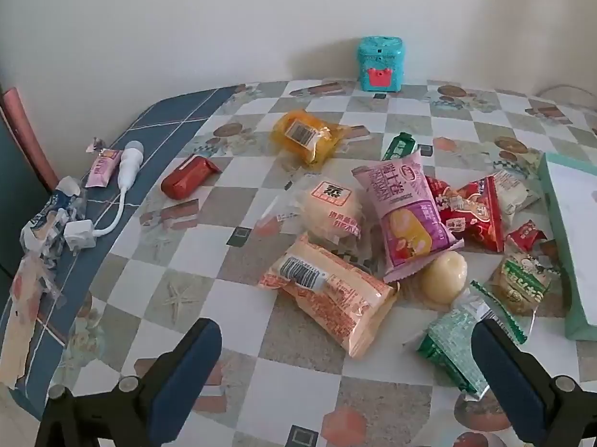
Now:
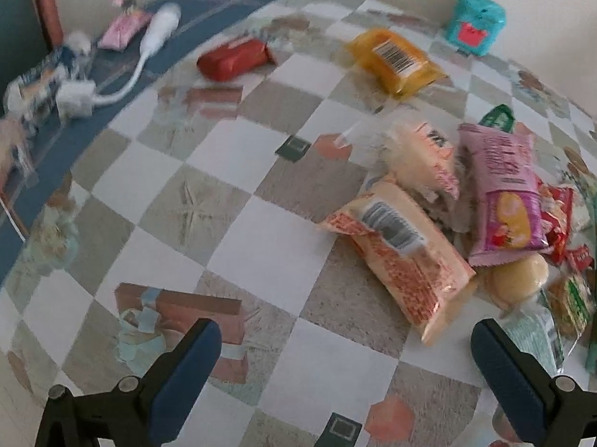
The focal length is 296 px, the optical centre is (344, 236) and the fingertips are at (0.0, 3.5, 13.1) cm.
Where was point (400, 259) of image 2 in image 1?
[316, 295]
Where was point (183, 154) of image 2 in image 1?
[165, 261]
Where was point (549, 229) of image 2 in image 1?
[464, 224]
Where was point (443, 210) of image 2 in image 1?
[349, 246]
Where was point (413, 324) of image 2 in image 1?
[340, 343]
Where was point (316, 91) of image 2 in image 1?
[252, 184]
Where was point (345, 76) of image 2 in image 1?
[274, 163]
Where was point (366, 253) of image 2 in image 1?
[295, 298]
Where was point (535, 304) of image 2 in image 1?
[466, 297]
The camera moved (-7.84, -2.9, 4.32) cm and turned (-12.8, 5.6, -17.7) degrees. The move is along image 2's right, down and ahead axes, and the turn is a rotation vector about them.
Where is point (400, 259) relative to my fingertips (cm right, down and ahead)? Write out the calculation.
Match in image 1: (316, 295)
Lens distortion: small
Without the rotation = (316, 295) rotated by (12.8, -5.6, 17.7) degrees = (281, 214)
Shift in x = 281 − 400 = -119 px
Pixels from centre = 281 − 344 = -63 px
Depth = (focal length × move right − pixels from centre × move ahead) / shift = (296 × (-7.84) − (-63) × 4.32) / (-119) = (-2320.64 − (-272.16)) / (-119) = -2048.48 / (-119) = 17.2 cm
Right of the camera = (x − centre x) × depth / focal length = (400 − 344) × 17.2 / 296 = 3.3 cm
Down from the camera = (y − centre y) × depth / focal length = (259 − 236) × 17.2 / 296 = 1.3 cm
Offset = (right, down, depth) − fingertips = (3.3, 1.3, 17.2) − (0.0, 3.5, 13.1) = (3.3, -2.2, 4.1) cm
Between the fingers? no
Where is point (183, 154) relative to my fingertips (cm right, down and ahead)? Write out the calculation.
Match in image 1: (165, 261)
Lens distortion: too large to triangulate
Depth ≈ 20.3 cm
Right of the camera ≈ -12.8 cm
Down from the camera ≈ -6.6 cm
Offset = (right, down, depth) − fingertips = (-12.8, -6.6, 20.3) − (0.0, 3.5, 13.1) = (-12.8, -10.1, 7.2) cm
Between the fingers? no
